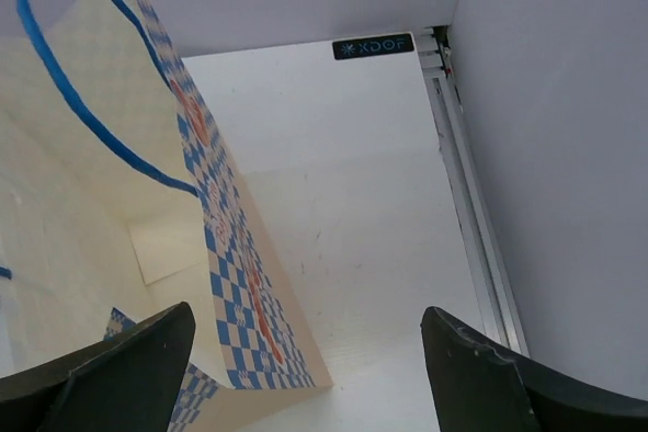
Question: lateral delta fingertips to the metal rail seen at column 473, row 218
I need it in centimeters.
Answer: 18.3 right

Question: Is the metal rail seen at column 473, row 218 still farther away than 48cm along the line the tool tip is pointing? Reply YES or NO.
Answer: NO

